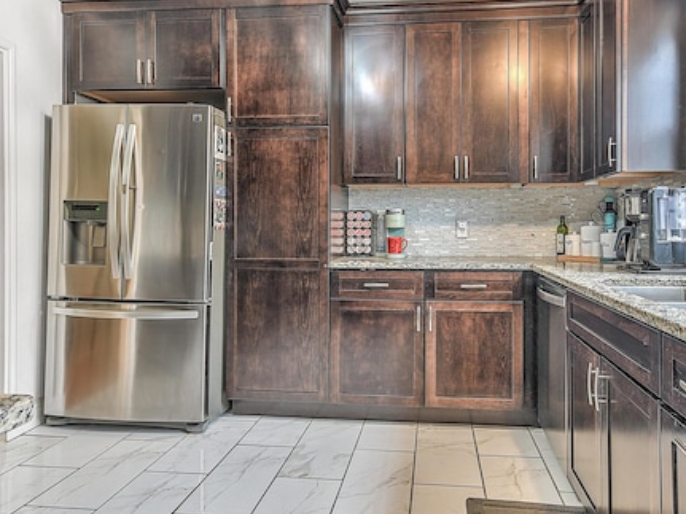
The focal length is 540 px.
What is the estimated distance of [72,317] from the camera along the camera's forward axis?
3.11 m

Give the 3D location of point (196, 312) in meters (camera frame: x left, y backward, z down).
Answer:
(0.77, -2.97, 0.29)

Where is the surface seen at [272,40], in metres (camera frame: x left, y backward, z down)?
(0.40, -3.10, -1.26)

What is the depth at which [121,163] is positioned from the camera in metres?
2.96

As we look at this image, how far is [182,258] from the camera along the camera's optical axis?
2.97 meters

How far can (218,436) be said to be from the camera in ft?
9.74

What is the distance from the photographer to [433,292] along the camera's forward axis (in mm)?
2986

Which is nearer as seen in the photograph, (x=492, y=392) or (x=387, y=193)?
(x=492, y=392)

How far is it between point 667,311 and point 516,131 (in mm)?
2005

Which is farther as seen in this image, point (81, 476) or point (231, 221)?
point (231, 221)

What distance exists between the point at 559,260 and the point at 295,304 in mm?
1613

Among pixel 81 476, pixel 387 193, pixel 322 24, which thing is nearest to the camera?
pixel 81 476

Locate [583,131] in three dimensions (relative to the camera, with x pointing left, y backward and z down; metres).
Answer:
(-1.41, -2.99, -0.74)

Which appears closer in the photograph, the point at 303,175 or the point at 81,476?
the point at 81,476

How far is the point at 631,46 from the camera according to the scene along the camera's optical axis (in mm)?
2399

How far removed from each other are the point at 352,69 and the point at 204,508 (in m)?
2.48

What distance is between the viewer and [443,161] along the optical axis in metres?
3.19

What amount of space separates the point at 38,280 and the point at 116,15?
63.3 inches

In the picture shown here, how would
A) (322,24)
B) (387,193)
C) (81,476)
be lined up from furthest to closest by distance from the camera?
(387,193) > (322,24) > (81,476)

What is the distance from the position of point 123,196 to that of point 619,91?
102 inches

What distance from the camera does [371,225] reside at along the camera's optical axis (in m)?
3.54

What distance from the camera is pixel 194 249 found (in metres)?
2.96

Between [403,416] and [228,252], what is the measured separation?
139 cm
